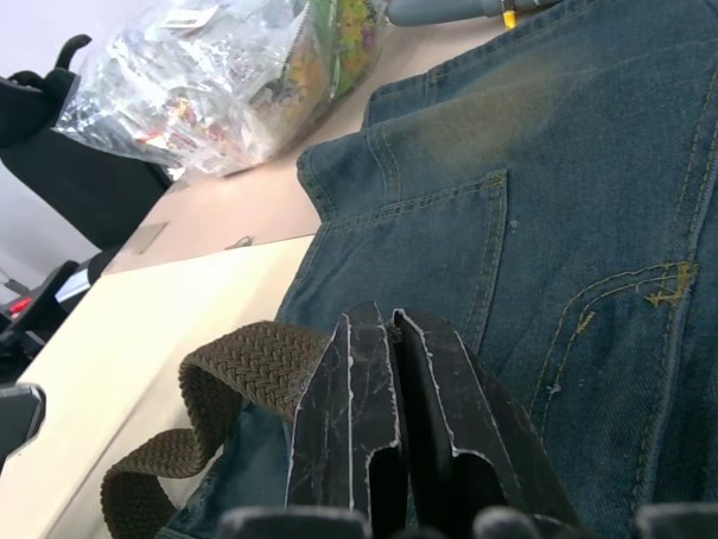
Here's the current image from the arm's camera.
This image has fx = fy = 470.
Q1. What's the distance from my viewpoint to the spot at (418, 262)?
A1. 0.254 m.

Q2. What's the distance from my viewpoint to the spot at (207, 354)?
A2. 0.171 m.

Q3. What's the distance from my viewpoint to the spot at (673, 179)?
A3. 0.182 m.

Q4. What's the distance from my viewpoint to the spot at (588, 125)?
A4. 0.230 m.

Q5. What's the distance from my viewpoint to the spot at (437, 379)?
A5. 0.067 m.

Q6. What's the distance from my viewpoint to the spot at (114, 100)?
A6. 0.531 m.

